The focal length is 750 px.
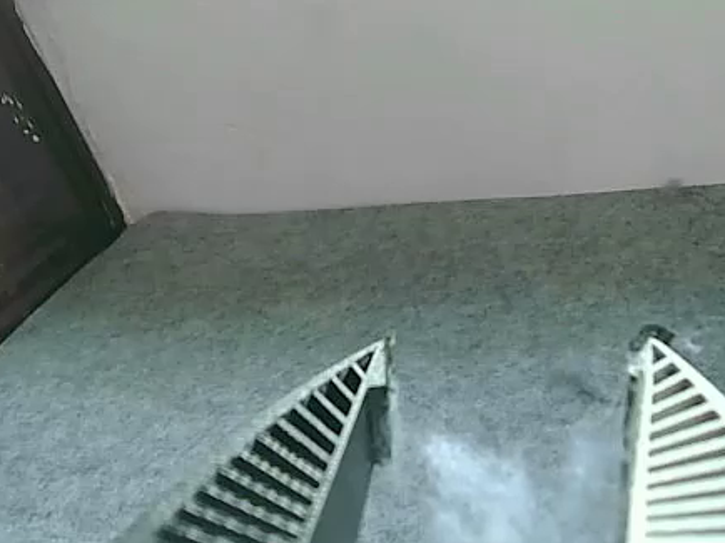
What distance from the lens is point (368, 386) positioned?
12.5 centimetres

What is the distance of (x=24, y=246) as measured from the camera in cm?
60.0

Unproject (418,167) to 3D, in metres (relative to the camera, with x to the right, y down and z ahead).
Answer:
(0.040, -0.074, 0.537)

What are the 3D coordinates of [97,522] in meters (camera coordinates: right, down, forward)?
(-0.130, 0.124, 0.388)

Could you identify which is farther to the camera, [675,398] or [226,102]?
[226,102]

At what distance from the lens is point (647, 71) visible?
44.2cm

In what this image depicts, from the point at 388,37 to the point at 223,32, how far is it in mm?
120

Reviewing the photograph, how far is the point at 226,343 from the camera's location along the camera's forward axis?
1.571 ft

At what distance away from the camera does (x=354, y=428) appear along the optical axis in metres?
0.116

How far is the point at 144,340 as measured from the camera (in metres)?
0.508

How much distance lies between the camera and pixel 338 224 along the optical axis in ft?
1.836

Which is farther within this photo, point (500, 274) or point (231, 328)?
point (231, 328)

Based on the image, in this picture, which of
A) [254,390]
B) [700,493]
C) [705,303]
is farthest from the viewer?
[254,390]

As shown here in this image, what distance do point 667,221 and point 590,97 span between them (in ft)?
0.297

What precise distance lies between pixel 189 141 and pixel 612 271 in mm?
340

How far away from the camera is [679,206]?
0.459 metres

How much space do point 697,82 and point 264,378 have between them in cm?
30.8

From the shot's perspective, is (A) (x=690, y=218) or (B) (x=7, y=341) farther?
(B) (x=7, y=341)

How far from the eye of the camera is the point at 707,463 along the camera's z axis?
93 millimetres

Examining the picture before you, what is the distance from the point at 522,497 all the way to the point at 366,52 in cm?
30.4

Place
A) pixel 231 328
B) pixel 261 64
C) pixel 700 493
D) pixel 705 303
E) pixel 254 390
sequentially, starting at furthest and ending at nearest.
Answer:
pixel 261 64
pixel 231 328
pixel 254 390
pixel 705 303
pixel 700 493

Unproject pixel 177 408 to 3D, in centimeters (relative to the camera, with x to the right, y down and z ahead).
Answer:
(-10.5, 7.8, 44.1)

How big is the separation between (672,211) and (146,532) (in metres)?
0.432
